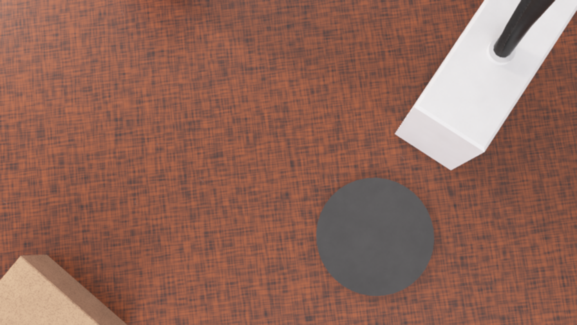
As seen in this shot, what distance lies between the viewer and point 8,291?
43.3 cm

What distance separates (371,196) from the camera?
0.470 meters

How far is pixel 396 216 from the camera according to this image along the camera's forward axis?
18.38 inches

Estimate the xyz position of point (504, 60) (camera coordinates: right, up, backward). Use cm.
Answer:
(14.4, 6.8, -37.9)

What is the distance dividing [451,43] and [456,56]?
111mm

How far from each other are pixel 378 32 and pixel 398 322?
245 mm

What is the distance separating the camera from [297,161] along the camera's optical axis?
1.579ft

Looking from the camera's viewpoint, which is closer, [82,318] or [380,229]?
[82,318]

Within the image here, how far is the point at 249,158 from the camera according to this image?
0.484 m

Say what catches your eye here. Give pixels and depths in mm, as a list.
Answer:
- coaster (375,236): 465 mm

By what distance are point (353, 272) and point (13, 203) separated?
295 mm

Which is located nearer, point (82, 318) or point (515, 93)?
point (515, 93)

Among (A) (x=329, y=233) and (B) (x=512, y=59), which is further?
(A) (x=329, y=233)

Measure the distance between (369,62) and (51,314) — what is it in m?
0.326

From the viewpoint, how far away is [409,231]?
46.5 centimetres

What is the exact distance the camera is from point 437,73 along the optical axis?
1.267ft

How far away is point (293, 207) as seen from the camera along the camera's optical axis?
1.562 feet

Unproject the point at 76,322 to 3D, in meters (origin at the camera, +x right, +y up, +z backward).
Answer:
(-0.159, -0.120, -0.427)
